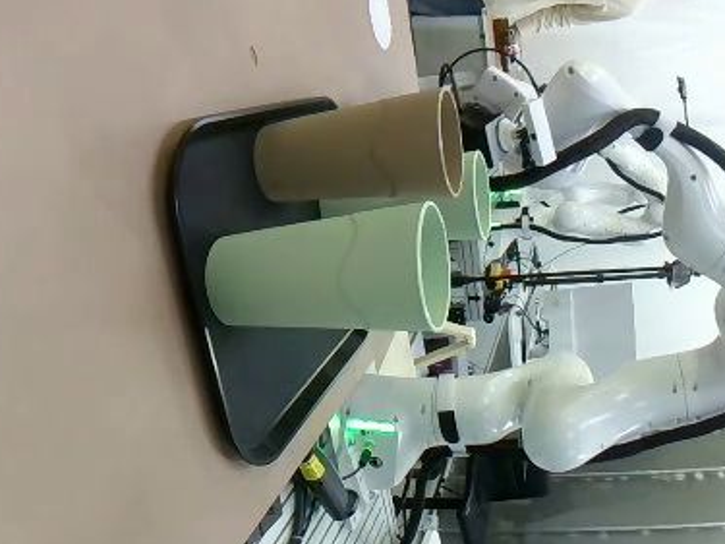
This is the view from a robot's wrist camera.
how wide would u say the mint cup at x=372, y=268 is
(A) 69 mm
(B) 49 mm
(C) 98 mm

A

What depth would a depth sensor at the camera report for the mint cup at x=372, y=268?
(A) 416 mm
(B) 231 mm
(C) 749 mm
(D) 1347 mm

A

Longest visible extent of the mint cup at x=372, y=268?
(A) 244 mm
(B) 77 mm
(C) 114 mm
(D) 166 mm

D

